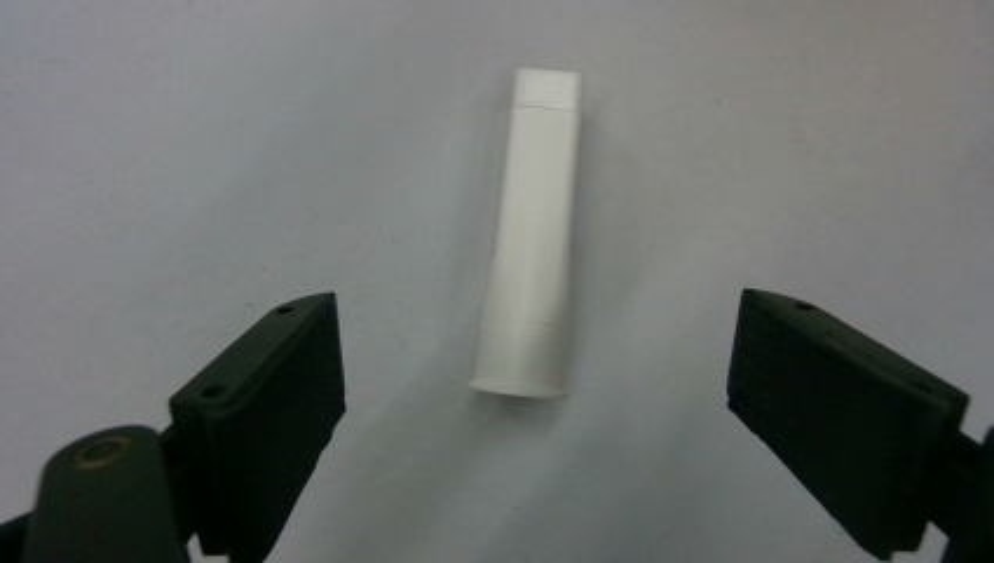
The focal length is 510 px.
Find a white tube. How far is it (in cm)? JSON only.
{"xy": [530, 235], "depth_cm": 14.3}
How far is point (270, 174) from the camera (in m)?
0.170
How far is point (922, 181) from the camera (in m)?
0.160
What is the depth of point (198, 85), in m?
0.175
